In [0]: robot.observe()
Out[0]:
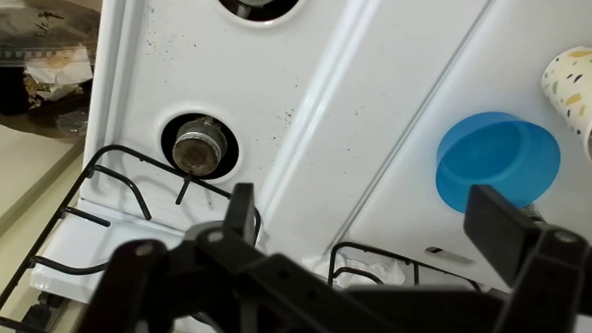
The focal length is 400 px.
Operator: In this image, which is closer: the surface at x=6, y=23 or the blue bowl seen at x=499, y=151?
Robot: blue bowl seen at x=499, y=151
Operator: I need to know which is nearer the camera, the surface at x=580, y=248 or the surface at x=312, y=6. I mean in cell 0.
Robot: surface at x=580, y=248
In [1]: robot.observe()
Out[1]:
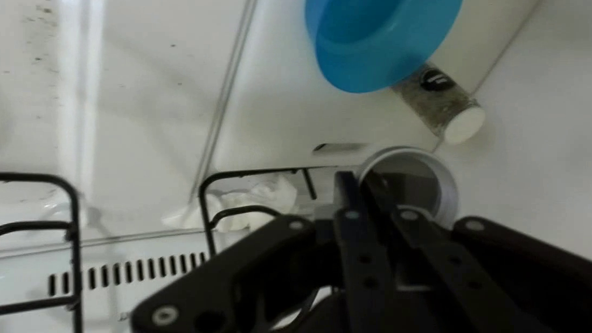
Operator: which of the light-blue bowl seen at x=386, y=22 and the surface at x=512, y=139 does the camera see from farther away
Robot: surface at x=512, y=139
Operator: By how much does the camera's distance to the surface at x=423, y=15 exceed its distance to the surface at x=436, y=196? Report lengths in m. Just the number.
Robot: 0.128
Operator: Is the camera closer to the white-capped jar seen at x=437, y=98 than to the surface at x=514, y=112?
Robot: Yes
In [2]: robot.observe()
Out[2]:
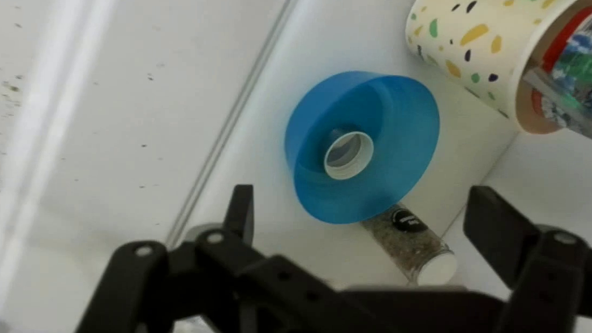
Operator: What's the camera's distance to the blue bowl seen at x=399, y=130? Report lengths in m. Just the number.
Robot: 0.316
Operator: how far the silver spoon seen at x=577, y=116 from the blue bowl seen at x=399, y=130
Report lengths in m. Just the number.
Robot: 0.140
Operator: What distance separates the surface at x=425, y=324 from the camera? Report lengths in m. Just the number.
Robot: 0.086
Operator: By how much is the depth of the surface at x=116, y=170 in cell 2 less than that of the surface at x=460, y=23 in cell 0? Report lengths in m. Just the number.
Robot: 0.118
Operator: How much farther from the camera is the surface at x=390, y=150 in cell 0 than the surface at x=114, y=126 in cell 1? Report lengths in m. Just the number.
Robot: 0.151
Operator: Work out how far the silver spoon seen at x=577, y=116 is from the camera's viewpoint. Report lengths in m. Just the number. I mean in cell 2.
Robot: 0.184
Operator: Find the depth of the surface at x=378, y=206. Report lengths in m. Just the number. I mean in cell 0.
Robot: 0.511
